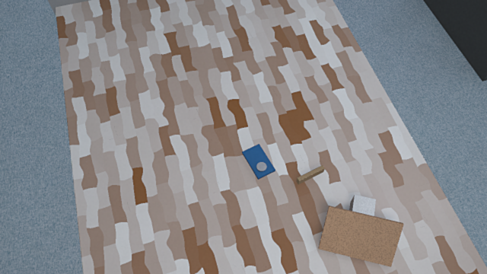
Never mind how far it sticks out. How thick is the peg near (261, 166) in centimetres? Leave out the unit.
2.5
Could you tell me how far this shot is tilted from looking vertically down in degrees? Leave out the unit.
30
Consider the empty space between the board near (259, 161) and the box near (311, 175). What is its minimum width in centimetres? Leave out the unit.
5.7
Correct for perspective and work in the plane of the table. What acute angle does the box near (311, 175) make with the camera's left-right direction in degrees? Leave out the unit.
28
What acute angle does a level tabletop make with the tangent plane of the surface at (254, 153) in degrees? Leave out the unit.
0
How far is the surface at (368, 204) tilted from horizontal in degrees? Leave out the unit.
0
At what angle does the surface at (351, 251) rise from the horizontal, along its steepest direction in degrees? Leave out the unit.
44
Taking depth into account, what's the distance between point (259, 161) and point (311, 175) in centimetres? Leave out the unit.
13.4
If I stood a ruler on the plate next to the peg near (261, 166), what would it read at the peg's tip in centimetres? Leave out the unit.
0.6
